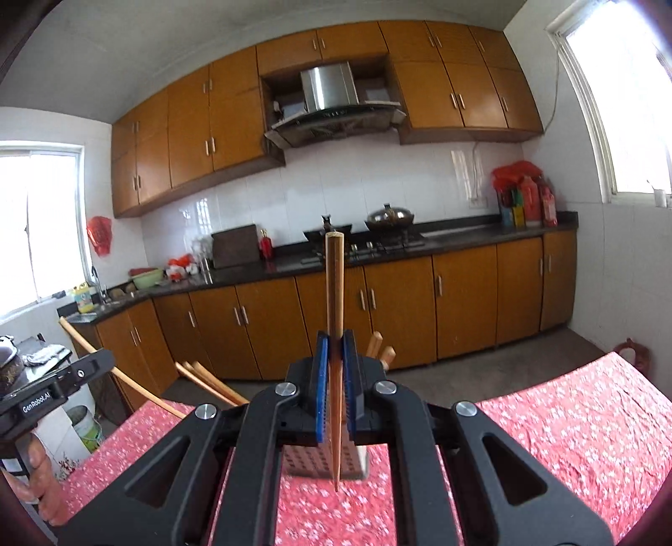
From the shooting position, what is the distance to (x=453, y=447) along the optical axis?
0.054m

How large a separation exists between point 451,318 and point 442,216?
0.835 meters

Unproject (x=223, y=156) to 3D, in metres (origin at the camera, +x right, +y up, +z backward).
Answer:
(-0.766, 0.800, -1.529)

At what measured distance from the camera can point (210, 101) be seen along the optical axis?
1444 mm

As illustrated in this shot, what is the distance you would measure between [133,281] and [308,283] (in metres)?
1.764

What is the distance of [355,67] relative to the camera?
1473 millimetres

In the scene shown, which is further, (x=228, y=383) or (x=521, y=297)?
(x=228, y=383)

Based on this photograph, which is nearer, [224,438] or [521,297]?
[224,438]

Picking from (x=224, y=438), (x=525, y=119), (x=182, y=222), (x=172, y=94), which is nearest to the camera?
(x=224, y=438)

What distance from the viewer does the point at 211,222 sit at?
2029mm

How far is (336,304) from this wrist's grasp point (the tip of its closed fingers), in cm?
3.5

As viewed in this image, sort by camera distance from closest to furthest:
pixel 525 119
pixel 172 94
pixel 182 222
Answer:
pixel 525 119 < pixel 172 94 < pixel 182 222

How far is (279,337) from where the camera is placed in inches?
60.53

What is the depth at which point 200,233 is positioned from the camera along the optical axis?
205.7 centimetres

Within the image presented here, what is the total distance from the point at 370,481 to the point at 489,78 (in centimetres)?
223.6

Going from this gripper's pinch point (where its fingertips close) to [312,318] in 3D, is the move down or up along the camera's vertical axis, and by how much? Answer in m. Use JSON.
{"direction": "down", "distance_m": 0.226}

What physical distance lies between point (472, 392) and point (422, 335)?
0.467 m

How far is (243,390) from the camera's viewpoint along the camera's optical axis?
1590 millimetres

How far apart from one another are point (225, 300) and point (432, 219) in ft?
5.185

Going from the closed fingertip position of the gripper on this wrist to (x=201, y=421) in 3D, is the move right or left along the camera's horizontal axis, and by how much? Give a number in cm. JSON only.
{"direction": "left", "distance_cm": 3.8}

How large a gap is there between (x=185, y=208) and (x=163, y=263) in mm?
599

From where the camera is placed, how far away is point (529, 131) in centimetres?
128.9

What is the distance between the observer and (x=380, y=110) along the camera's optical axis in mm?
1330

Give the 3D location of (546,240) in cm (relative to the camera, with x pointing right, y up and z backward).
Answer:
(134.7, 20.8, -124.5)

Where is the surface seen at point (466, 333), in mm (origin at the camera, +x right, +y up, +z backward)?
(817, -378, -1440)

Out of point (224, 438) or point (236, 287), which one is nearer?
point (224, 438)

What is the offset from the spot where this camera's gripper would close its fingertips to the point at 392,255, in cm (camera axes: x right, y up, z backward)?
(30.5, 12.8, -124.5)
